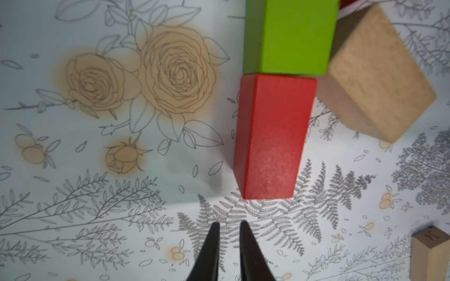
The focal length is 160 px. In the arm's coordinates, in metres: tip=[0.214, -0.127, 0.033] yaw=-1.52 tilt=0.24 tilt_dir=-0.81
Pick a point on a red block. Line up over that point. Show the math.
Red block: pixel (275, 97)
Where the gripper would land: (222, 203)
Error right in the image ≈ 0.019 m
Error up in the image ≈ 0.072 m
Image right, in the arm's axes = (cos(yaw), sin(yaw)) = (cos(-1.52), sin(-1.52)) = (0.051, -0.999)
Image up, in the arm's axes = (-sin(yaw), cos(yaw)) = (0.999, 0.051)
Move = error right · image right + error up · image up = 0.019 · (0.051, -0.999) + 0.072 · (0.999, 0.051) = (0.073, -0.015) m
Target = tip + move = (0.214, -0.127) + (0.073, -0.015) = (0.287, -0.142) m
Distance to move = √(0.073² + (-0.015)²) = 0.075 m
Lined up to begin with (within 0.02 m)? 0.075 ≥ 0.02, so no
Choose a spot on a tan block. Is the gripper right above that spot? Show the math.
Tan block: pixel (374, 88)
Where the gripper would land: (222, 203)
Error right in the image ≈ 0.067 m
Error up in the image ≈ 0.076 m
Image right, in the arm's axes = (cos(yaw), sin(yaw)) = (cos(-1.52), sin(-1.52)) = (0.051, -0.999)
Image up, in the arm's axes = (-sin(yaw), cos(yaw)) = (0.999, 0.051)
Move = error right · image right + error up · image up = 0.067 · (0.051, -0.999) + 0.076 · (0.999, 0.051) = (0.079, -0.063) m
Target = tip + move = (0.214, -0.127) + (0.079, -0.063) = (0.293, -0.190) m
Distance to move = √(0.079² + (-0.063)²) = 0.101 m
Lined up (within 0.02 m)? 0.101 ≥ 0.02, so no
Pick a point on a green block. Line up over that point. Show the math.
Green block: pixel (289, 27)
Where the gripper would land: (222, 203)
Error right in the image ≈ 0.022 m
Error up in the image ≈ 0.096 m
Image right, in the arm's axes = (cos(yaw), sin(yaw)) = (cos(-1.52), sin(-1.52)) = (0.051, -0.999)
Image up, in the arm's axes = (-sin(yaw), cos(yaw)) = (0.999, 0.051)
Move = error right · image right + error up · image up = 0.022 · (0.051, -0.999) + 0.096 · (0.999, 0.051) = (0.097, -0.017) m
Target = tip + move = (0.214, -0.127) + (0.097, -0.017) = (0.311, -0.144) m
Distance to move = √(0.097² + (-0.017)²) = 0.098 m
Lined up to begin with (within 0.02 m)? 0.098 ≥ 0.02, so no
